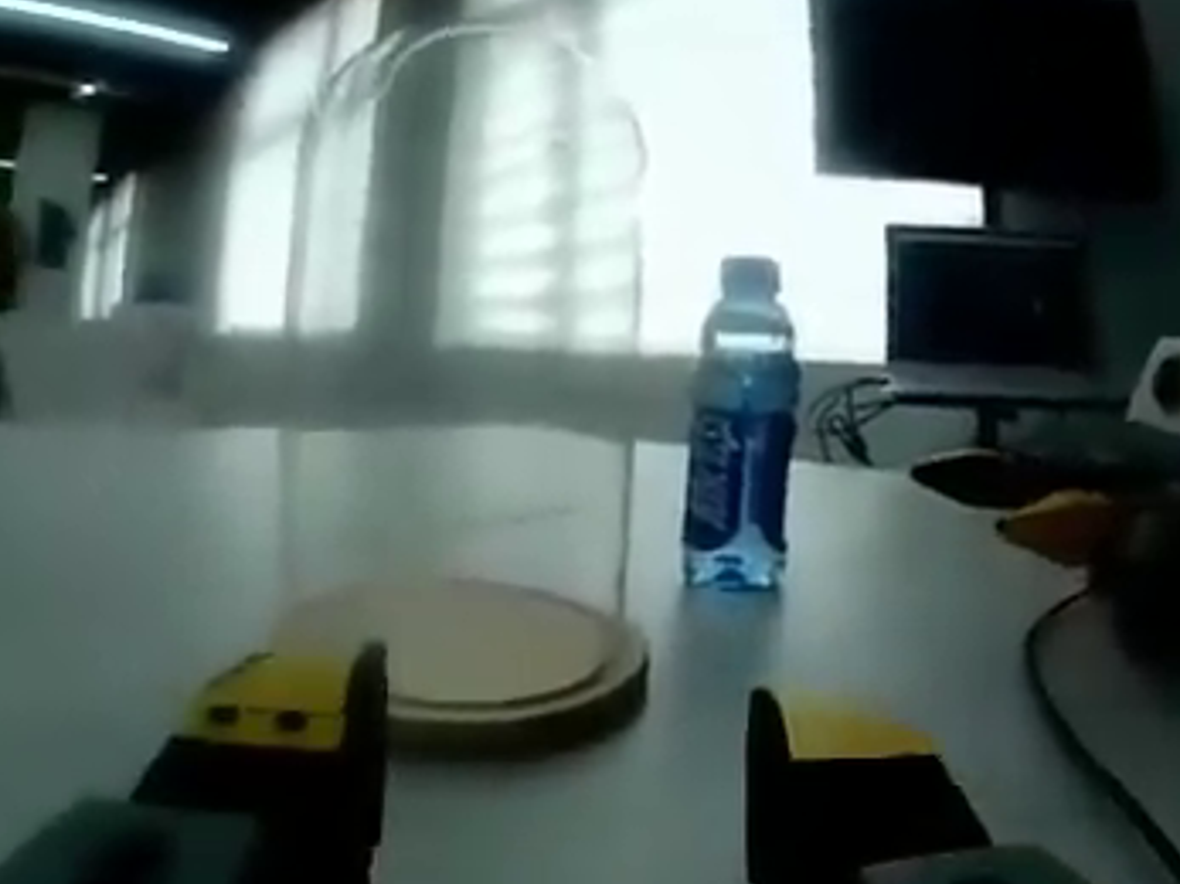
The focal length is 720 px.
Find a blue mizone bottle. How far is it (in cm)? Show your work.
Position in the image: (743, 436)
Edge pixels: (695, 420), (793, 428)
Span in pixels = sqrt((793 - 695)^2 + (428 - 420)^2) = 98 px
Actual span ≈ 6.4 cm
Depth = focal length * actual span / span in pixels = 720 * 6.4 / 98 = 47.0 cm
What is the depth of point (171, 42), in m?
3.657
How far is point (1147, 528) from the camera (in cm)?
22.6
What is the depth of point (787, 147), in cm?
160.0
